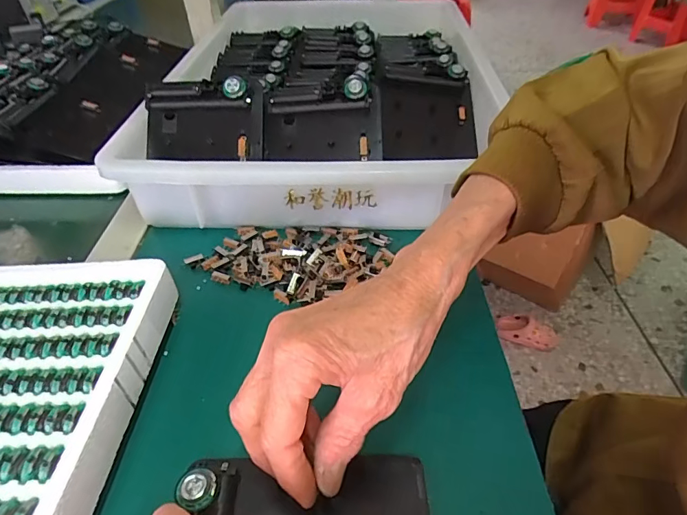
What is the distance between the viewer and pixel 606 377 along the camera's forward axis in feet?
3.830

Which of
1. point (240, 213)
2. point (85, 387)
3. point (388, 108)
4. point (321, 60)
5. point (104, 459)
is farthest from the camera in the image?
point (321, 60)

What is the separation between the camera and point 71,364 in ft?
0.919

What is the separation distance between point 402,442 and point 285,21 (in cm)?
76.5

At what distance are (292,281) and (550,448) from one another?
0.886ft

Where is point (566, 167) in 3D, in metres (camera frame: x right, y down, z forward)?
(0.130, -0.052, 0.263)

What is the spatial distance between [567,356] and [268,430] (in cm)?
121.8

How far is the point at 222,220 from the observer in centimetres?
41.6

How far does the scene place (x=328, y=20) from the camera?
0.801 m

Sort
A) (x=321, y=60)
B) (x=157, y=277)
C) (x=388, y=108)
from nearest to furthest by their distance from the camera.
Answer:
1. (x=157, y=277)
2. (x=388, y=108)
3. (x=321, y=60)

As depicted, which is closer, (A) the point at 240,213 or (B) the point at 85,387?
(B) the point at 85,387

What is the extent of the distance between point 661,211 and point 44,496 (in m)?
0.401

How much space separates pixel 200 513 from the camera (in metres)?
0.225

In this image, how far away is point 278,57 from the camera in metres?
0.626

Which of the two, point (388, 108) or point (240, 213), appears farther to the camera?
point (388, 108)

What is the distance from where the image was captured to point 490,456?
0.260 metres

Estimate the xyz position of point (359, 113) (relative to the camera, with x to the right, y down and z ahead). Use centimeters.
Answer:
(1.5, -13.7, 42.8)

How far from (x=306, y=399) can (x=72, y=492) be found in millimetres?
125

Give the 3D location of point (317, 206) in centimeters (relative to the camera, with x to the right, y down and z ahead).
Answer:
(-2.3, -4.6, 40.2)

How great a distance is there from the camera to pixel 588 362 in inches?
47.37

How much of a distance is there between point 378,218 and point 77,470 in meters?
0.288

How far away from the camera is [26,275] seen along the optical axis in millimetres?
343

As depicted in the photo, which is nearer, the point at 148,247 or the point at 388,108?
the point at 148,247
